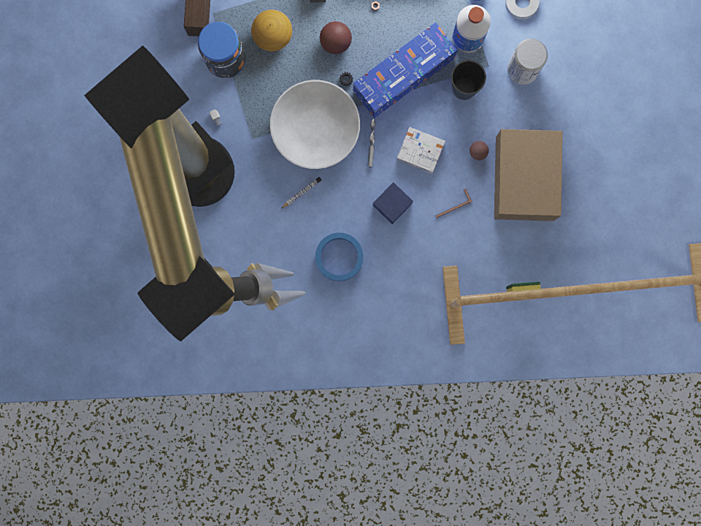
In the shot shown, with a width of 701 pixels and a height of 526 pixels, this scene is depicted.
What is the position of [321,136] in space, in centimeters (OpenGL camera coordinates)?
(-6.0, 26.1, -240.8)

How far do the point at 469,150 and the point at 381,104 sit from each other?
20.6cm

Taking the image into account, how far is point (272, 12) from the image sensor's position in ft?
7.755

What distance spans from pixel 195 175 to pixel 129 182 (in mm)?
247

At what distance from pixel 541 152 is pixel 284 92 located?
533 mm

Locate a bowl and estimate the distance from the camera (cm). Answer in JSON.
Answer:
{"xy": [315, 124], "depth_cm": 241.0}

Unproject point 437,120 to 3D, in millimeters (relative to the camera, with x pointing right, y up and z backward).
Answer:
(179, 295, -2414)

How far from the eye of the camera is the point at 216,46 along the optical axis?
228.7 centimetres

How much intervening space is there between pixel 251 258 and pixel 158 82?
0.700 m

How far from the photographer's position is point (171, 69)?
7.960ft

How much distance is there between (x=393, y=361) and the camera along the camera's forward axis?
93.46 inches

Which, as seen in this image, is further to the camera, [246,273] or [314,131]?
[314,131]

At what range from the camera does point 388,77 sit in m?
2.351

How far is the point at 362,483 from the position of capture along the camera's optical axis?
3219 millimetres

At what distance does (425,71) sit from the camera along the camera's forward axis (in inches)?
92.57

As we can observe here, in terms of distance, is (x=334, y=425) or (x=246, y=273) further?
(x=334, y=425)

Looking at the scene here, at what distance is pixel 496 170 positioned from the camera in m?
2.371

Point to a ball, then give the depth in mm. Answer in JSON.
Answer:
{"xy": [479, 150], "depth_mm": 2369}

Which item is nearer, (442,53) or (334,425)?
(442,53)
